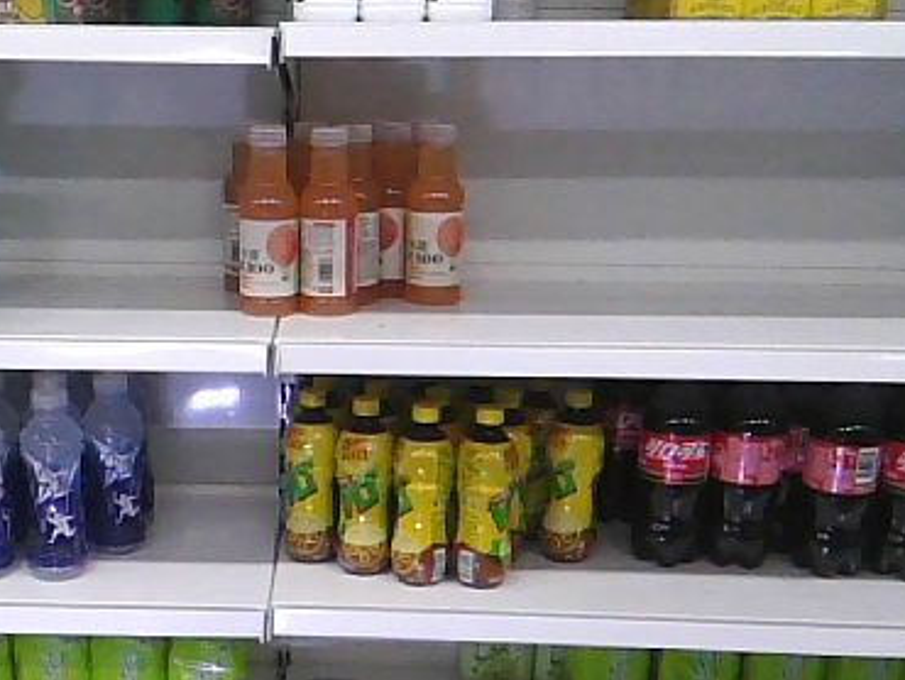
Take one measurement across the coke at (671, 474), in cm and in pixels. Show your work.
Real span ≈ 7.2 cm
Edge pixels: (639, 471), (705, 478)
Apparent span = √((705 - 639)² + (478 - 471)²) = 66 px
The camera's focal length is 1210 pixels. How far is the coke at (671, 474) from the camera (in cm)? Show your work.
Depth = focal length · real span / apparent span = 1210 · 7.2 / 66 = 132.0 cm
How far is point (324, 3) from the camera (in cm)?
116.7
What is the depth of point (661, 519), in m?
1.384
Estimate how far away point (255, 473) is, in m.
1.643
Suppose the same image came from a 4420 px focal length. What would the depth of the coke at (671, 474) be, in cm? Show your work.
Depth = focal length · real span / apparent span = 4420 · 7.2 / 66 = 482.2 cm
